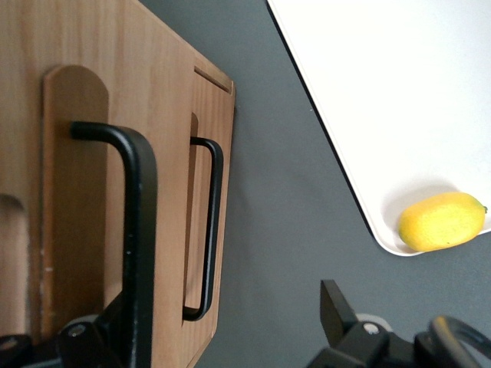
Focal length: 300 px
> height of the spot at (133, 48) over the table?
about 225mm
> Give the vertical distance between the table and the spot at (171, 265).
about 181mm
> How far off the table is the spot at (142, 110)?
about 217mm
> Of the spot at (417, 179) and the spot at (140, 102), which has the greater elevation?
the spot at (140, 102)
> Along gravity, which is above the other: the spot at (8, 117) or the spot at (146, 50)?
the spot at (8, 117)
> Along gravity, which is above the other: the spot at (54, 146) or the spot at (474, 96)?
the spot at (54, 146)
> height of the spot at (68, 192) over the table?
about 276mm
